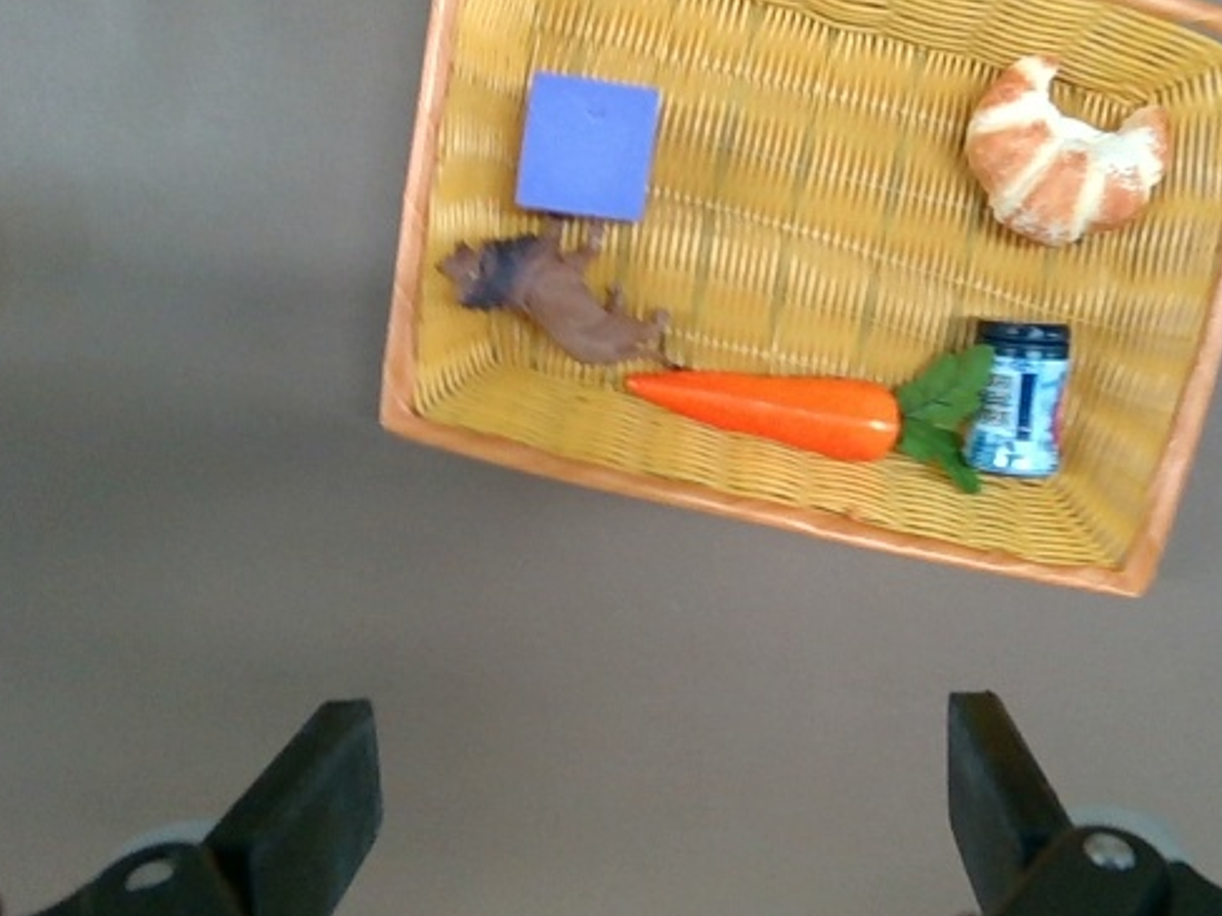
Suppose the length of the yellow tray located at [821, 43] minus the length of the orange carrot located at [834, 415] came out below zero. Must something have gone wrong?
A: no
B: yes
B
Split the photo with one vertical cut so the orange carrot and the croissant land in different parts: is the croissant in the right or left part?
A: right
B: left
A
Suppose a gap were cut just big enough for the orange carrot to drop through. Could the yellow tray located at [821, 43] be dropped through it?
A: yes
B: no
B
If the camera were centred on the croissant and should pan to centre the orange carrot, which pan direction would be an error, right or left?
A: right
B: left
A
